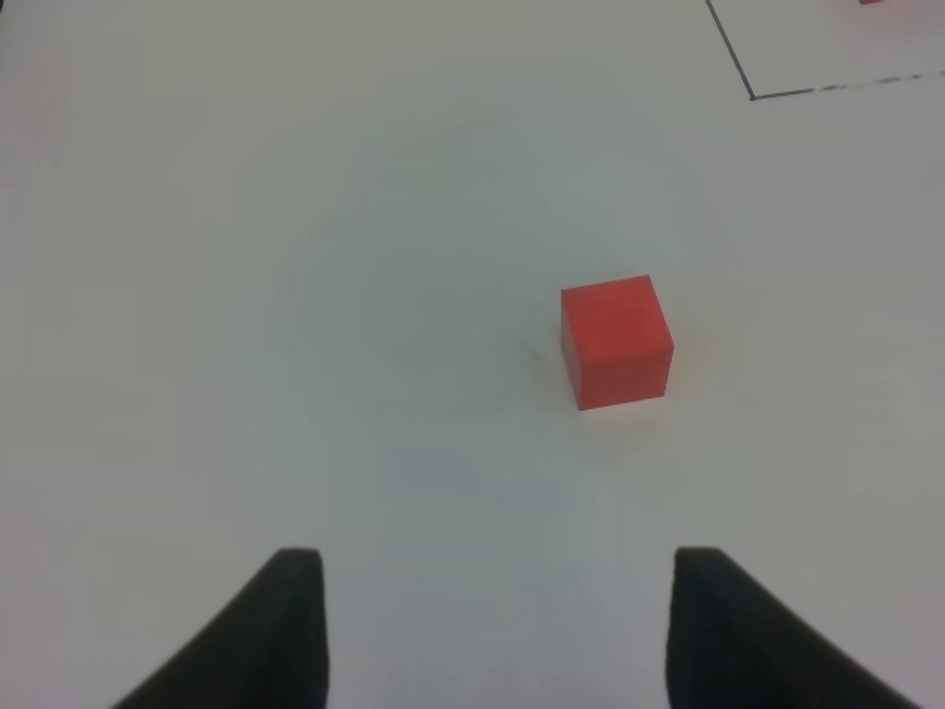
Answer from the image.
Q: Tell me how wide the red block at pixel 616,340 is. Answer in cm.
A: 4.5 centimetres
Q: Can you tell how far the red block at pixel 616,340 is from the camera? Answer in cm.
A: 36.3 centimetres
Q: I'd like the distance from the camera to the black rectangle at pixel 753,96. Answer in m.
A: 0.509 metres
